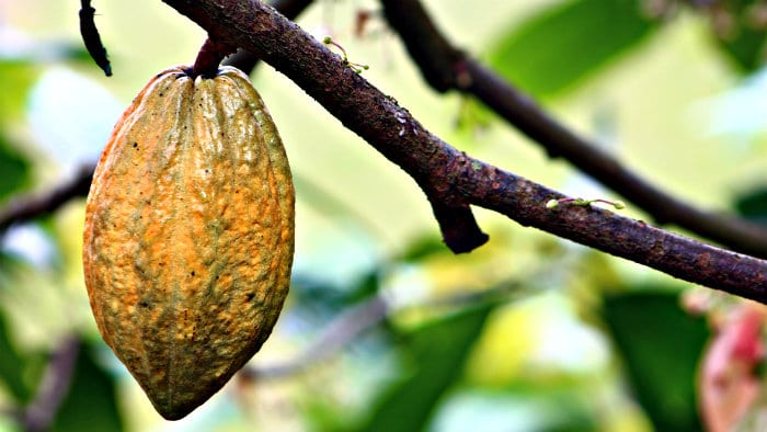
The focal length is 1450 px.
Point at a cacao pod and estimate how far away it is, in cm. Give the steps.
Position in the image: (189, 235)
Endpoints: (175, 416), (202, 77)
Span in the image = sqrt((202 - 175)**2 + (416 - 77)**2) = 340 px
Real span ~ 16.5 cm
Depth = focal length * real span / span in the image = 1450 * 16.5 / 340 = 70.4 cm
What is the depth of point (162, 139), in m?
0.700
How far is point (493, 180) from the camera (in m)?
0.704
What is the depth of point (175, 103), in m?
0.704
